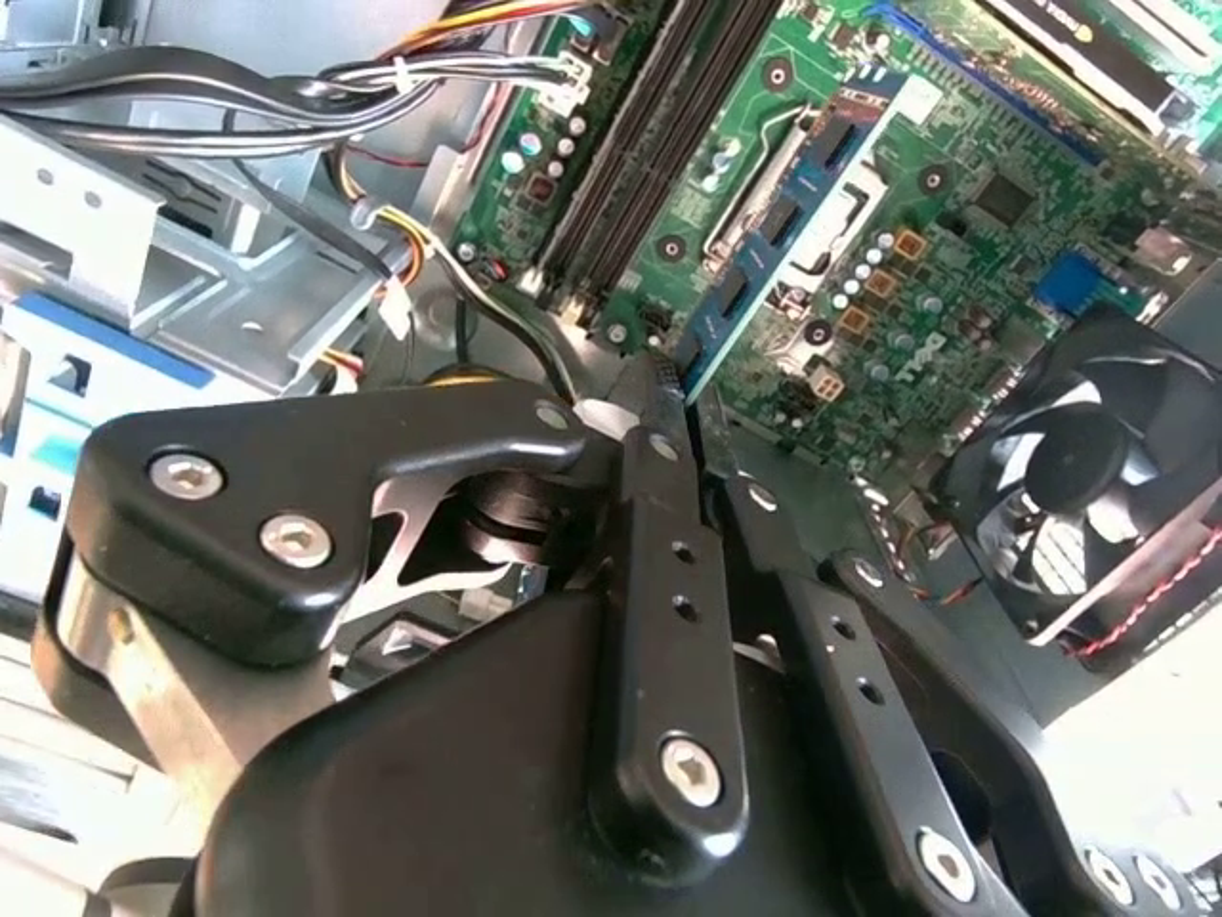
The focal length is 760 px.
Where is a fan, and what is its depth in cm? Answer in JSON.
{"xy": [1089, 480], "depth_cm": 23.9}
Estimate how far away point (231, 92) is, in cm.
20.2
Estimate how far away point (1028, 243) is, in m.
0.308
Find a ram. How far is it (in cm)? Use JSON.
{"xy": [734, 297], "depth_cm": 15.9}
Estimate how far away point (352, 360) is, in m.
0.283
